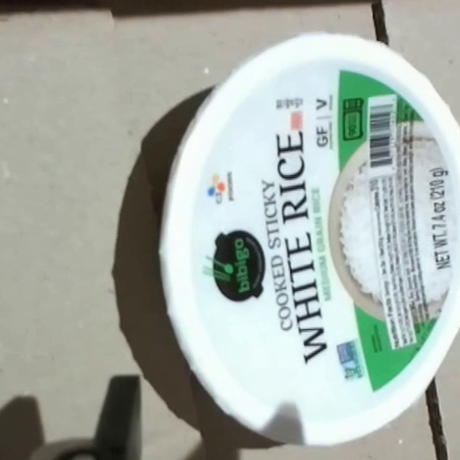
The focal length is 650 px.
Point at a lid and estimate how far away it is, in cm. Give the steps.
Location: (322, 245)
Opposite edges: (300, 443), (344, 36)
Size in pixels = √((344 − 300)² + (443 − 36)²) = 409 px
Real size ≈ 13.6 cm
Depth = focal length × real size / size in pixels = 650 × 13.6 / 409 = 21.6 cm
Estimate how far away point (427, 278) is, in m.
0.25
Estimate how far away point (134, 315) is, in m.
0.22
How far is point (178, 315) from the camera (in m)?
0.20
